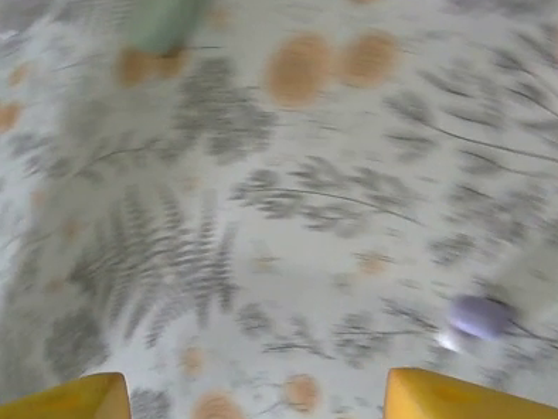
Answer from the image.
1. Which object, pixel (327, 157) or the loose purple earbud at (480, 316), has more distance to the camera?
pixel (327, 157)
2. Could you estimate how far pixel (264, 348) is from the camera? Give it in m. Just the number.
0.278
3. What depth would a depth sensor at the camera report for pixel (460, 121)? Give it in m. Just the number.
0.235
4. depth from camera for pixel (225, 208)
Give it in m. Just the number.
0.308
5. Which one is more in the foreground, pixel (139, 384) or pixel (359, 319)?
pixel (359, 319)
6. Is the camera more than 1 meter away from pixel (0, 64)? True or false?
false
